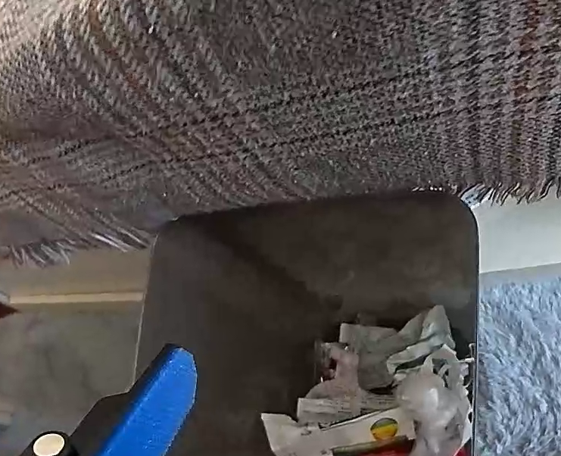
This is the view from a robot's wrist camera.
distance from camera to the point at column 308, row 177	8.1 inches
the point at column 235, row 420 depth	8.9 inches
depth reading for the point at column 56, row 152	7.5 inches
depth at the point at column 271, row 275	9.5 inches
